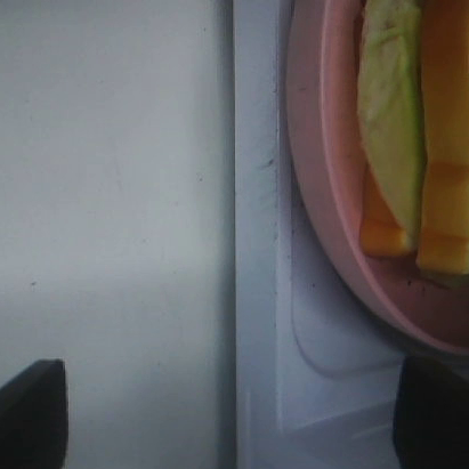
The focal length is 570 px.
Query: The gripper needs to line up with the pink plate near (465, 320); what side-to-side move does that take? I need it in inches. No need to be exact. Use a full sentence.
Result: The horizontal offset in the image from the tool tip to the pink plate near (465, 320) is 4 inches to the right.
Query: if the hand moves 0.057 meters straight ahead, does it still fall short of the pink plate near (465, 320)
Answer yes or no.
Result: Yes.
